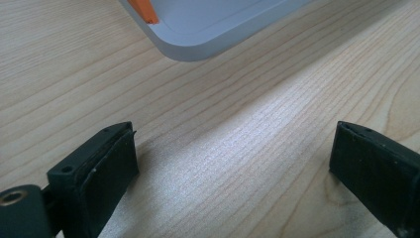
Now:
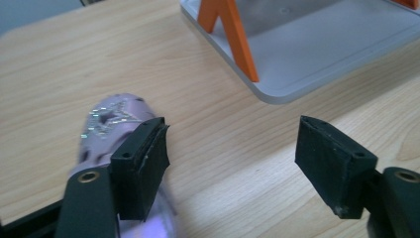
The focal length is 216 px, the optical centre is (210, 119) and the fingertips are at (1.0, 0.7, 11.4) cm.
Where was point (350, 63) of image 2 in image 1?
out of view
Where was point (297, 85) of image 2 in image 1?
[224, 26]
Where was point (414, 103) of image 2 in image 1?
[399, 47]
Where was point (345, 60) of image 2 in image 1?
out of view
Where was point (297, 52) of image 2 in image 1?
out of view
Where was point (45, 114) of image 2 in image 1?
out of view
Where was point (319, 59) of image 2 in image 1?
out of view
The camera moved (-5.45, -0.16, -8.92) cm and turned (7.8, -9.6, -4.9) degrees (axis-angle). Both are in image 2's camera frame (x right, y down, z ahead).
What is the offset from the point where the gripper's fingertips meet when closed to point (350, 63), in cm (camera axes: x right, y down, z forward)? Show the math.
In image 1: out of view, so can't triangulate
Estimated depth: about 22.9 cm
Right of the camera: about 15.0 cm
Down from the camera: about -5.9 cm
From the fingertips = (right, down, depth) - fingertips = (15.0, -5.9, 22.9) - (1.0, 0.7, 11.4) = (14.0, -6.6, 11.5) cm
Between the fingers? no
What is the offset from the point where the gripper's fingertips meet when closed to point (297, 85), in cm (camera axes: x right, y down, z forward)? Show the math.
In image 1: (224, 26)
Lens distortion: small
With the camera's turn undone = (224, 26) rotated by (-7.8, 9.6, 4.9) degrees = (266, 60)
Parallax in x = 266 - 297 = -31 px
Pixels from centre = 266 - 210 = 56 px
Depth = (focal length * move right - pixels from centre * move ahead) / parallax = (216 * (-5.45) - 56 * (-8.92)) / (-31) = (-1177.2 - (-499.52)) / (-31) = -677.68 / (-31) = 21.9 cm
Right of the camera = (x - centre x) * depth / focal length = (297 - 210) * 21.9 / 216 = 8.8 cm
Down from the camera = (y - centre y) * depth / focal length = (85 - 119) * 21.9 / 216 = -3.4 cm
From the fingertips = (right, down, depth) - fingertips = (8.8, -3.4, 21.9) - (1.0, 0.7, 11.4) = (7.8, -4.1, 10.5) cm
Between the fingers? no
